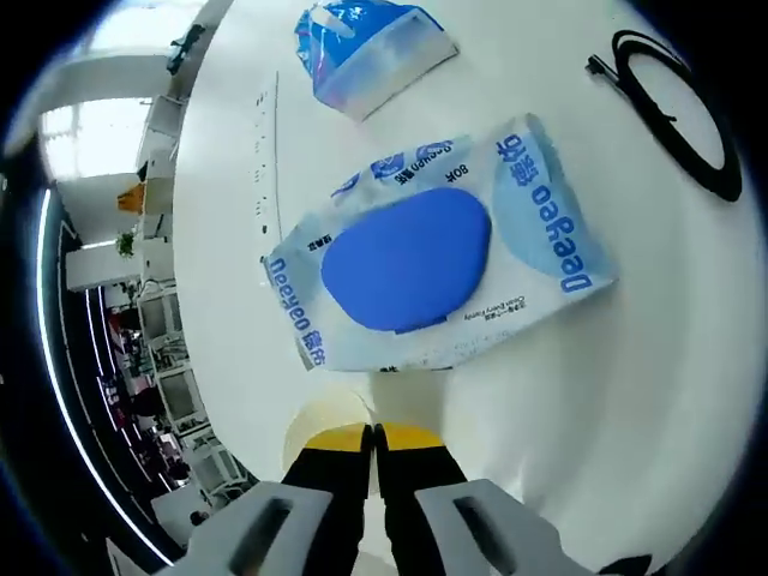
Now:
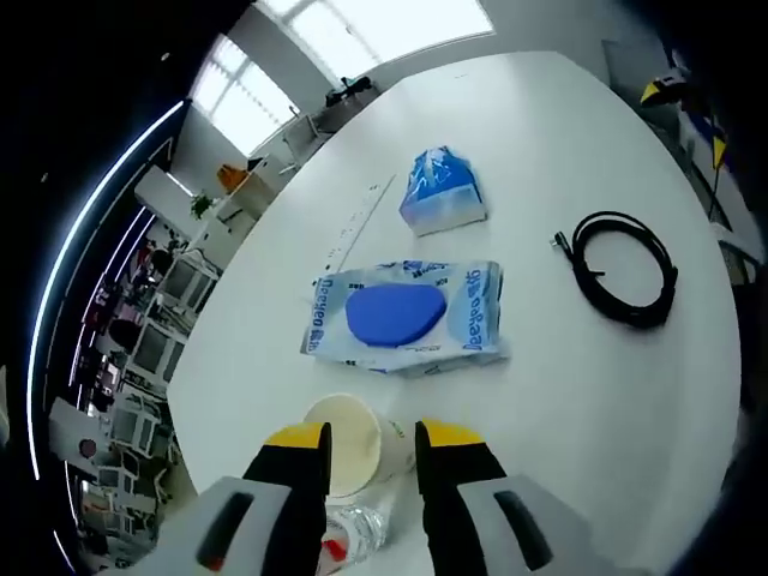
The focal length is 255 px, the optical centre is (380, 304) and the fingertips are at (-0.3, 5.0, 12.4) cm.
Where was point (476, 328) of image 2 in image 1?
[567, 243]
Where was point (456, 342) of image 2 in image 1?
[545, 280]
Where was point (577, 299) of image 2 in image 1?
[664, 157]
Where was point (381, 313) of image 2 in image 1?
[387, 270]
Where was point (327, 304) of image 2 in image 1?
[296, 294]
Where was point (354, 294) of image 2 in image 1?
[326, 256]
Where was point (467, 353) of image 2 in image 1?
[575, 298]
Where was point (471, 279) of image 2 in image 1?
[508, 152]
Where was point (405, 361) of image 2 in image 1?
[475, 343]
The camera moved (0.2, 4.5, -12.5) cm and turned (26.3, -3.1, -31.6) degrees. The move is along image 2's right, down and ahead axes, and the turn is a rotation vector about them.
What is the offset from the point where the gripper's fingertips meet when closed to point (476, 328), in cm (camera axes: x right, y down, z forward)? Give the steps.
In image 1: (567, 243)
Lens distortion: large, but it has little effect on this depth
With the camera's turn undone = (567, 243) rotated by (-26.3, 3.1, 31.6) degrees = (579, 485)
Parallax in y = 485 - 328 = 157 px
Pixels from centre = 485 - 304 = 181 px
Depth = (focal length × move down - pixels from centre × move ahead) / parallax = (255 × 4.5 - 181 × (-12.5)) / 157 = (1147.5 - (-2262.5)) / 157 = 3410 / 157 = 21.7 cm
Right of the camera ≈ 8.6 cm
Down from the camera ≈ 2.1 cm
Offset = (right, down, depth) - fingertips = (8.6, 2.1, 21.7) - (-0.3, 5.0, 12.4) = (8.9, -2.9, 9.3) cm
If I closed now, would that point be between the fingertips? no
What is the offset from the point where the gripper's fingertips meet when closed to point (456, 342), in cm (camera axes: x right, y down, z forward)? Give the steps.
In image 1: (545, 280)
Lens distortion: large, but it has little effect on this depth
With the camera's turn undone = (545, 280) rotated by (-26.3, 3.1, 31.6) degrees = (543, 515)
Parallax in y = 515 - 342 = 173 px
Pixels from centre = 515 - 304 = 211 px
Depth = (focal length × move down - pixels from centre × move ahead) / parallax = (255 × 4.5 - 211 × (-12.5)) / 173 = (1147.5 - (-2637.5)) / 173 = 3785 / 173 = 21.9 cm
Right of the camera ≈ 6.8 cm
Down from the camera ≈ 3.4 cm
Offset = (right, down, depth) - fingertips = (6.8, 3.4, 21.9) - (-0.3, 5.0, 12.4) = (7.1, -1.6, 9.5) cm
If I closed now, would that point be between the fingertips? no
